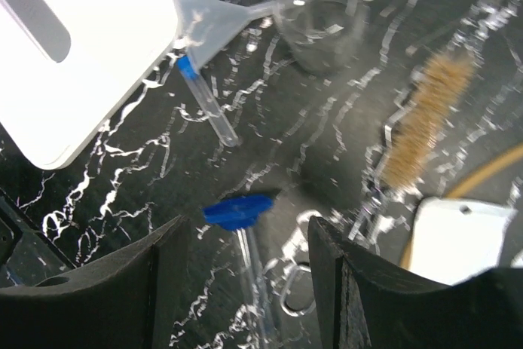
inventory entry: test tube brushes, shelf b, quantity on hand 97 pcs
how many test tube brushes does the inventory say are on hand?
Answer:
the inventory lists 97 pcs on hand.
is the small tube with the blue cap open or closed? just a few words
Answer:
closed, cap on
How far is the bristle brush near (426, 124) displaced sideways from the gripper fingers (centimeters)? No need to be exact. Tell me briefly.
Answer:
Best guess: 11 centimeters to the right.
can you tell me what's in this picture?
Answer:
a gripper is over a dark marbled surface with lab-style items on it, including a blue-capped tube, a funnel, a bristle brush, a clear container and a white tray.
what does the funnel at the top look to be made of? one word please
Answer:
plastic
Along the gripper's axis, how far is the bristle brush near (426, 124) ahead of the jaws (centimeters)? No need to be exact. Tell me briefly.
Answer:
Estimated 8 centimeters.
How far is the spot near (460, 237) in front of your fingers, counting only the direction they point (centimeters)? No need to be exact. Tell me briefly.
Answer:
Still 4 centimeters.
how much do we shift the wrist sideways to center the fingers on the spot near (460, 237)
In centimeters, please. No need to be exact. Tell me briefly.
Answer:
15 centimeters to the right, more or less.
